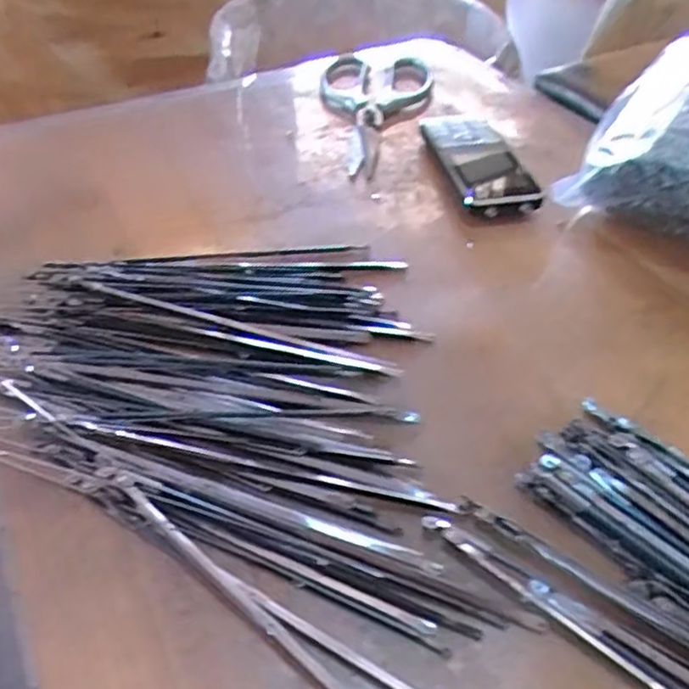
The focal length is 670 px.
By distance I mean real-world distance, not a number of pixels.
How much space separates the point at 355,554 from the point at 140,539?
0.287 ft

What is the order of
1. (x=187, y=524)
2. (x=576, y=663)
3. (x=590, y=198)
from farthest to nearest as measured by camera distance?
(x=590, y=198) > (x=187, y=524) > (x=576, y=663)

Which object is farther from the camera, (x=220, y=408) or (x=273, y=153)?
(x=273, y=153)

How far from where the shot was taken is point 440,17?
2.965ft

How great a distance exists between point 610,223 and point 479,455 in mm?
216

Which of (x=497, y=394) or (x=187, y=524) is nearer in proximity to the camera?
(x=187, y=524)

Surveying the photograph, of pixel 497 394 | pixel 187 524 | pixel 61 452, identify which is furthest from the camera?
pixel 497 394

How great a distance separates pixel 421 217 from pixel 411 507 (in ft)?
0.745

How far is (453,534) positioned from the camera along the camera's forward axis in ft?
0.862

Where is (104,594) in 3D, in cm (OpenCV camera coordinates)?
(-9.1, 9.5, 25.3)

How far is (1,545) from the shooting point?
26.9 cm

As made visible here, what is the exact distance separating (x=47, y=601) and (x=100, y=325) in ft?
0.492

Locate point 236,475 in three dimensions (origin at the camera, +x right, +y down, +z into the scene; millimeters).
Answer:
(-46, 56, 286)

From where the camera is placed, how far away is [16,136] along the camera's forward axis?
0.521 m

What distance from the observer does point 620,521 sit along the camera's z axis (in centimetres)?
26.5

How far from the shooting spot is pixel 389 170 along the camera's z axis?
49.0 centimetres

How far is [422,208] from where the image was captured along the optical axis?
17.81 inches

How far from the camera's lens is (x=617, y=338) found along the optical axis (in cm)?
35.5

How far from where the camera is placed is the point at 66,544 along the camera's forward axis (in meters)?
0.270

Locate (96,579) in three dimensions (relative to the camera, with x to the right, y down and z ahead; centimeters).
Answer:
(-9.6, 9.1, 25.8)

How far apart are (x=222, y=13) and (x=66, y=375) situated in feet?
2.144

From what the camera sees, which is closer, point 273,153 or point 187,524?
point 187,524

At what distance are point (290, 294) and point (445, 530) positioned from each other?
16.1 cm
